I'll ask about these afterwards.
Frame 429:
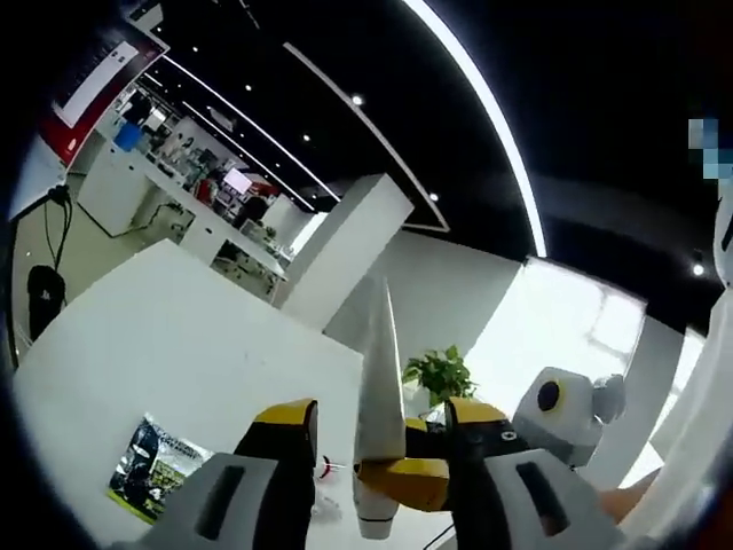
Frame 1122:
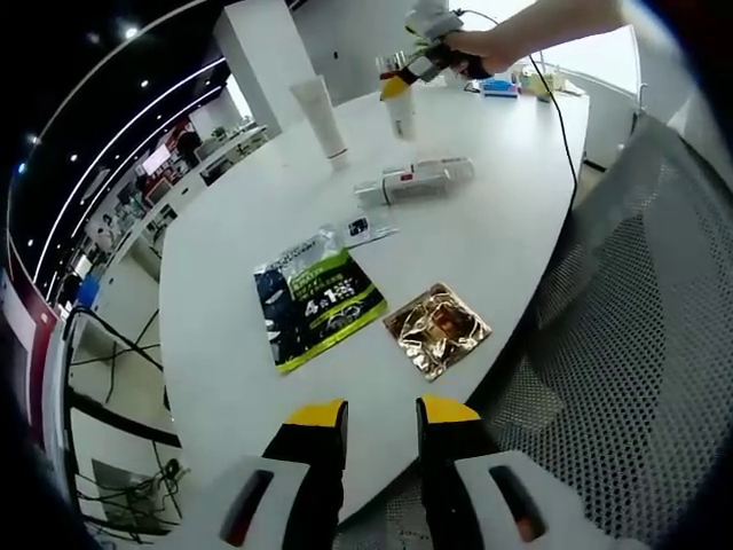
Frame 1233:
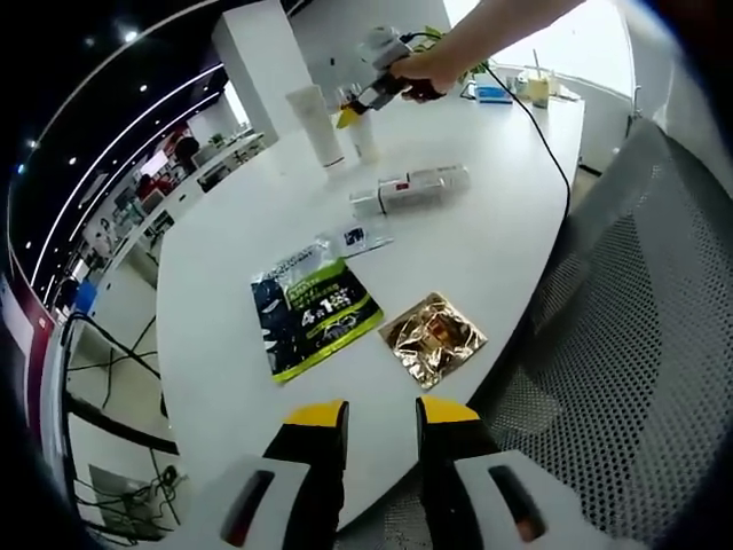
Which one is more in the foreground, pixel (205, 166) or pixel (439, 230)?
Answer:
Pixel (439, 230)
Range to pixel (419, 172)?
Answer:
0.3 m
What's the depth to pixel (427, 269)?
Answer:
0.2 m
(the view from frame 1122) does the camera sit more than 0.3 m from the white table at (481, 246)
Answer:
Nope
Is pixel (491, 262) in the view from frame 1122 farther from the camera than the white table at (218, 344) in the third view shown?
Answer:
Nope
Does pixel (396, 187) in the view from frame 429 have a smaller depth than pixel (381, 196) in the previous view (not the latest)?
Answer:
Nope
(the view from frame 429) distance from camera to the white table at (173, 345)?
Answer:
0.3 m
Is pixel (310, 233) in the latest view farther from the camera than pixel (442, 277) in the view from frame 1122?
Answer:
Yep
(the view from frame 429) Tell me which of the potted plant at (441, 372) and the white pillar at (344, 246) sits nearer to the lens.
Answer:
The potted plant
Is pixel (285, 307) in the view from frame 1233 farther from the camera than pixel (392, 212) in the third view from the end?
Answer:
Nope
